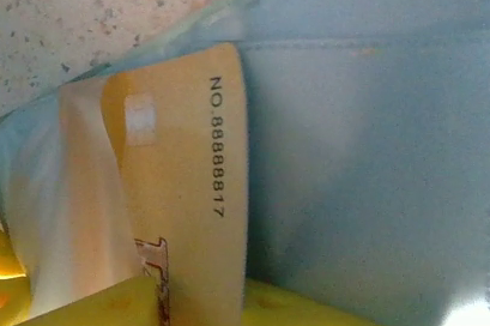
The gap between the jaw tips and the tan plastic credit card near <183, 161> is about 2.9 centimeters.
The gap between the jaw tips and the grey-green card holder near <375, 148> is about 4.6 centimeters.
